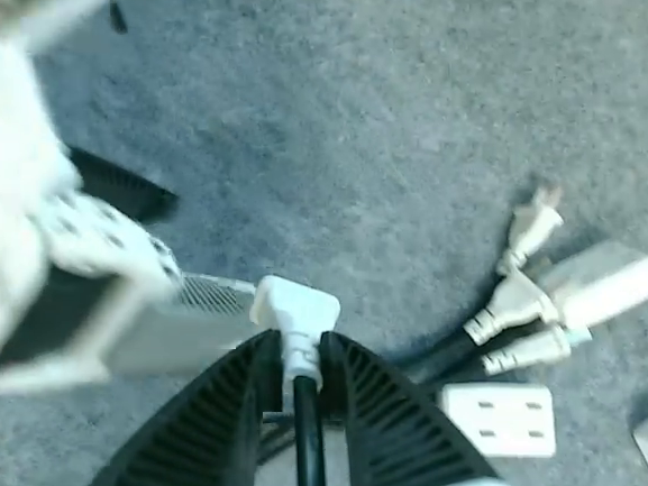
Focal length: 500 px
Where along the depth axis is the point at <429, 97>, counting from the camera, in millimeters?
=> 273 mm.
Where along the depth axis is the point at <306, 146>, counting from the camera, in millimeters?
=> 260 mm.
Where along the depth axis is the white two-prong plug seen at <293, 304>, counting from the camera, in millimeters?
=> 147 mm.
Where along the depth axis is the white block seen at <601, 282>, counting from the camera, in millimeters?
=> 233 mm.
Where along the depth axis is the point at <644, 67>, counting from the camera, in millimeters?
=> 298 mm.
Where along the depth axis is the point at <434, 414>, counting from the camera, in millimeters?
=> 96 mm.
